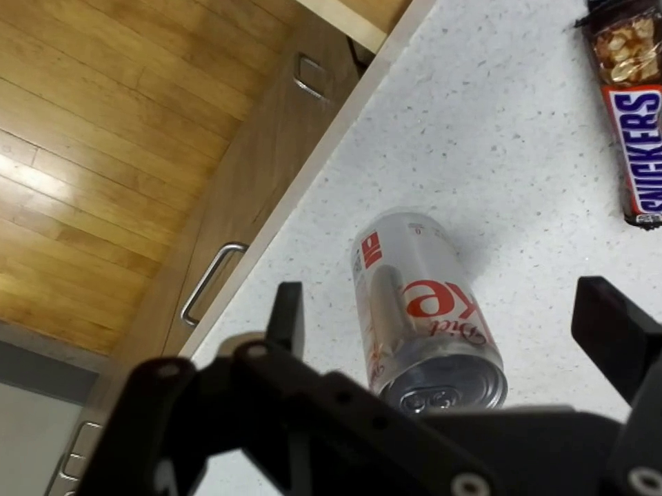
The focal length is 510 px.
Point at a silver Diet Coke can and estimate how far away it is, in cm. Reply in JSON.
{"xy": [433, 359], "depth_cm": 19.2}
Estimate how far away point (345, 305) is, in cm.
30.4
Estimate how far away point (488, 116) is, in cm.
24.3
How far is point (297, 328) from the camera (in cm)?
13.4
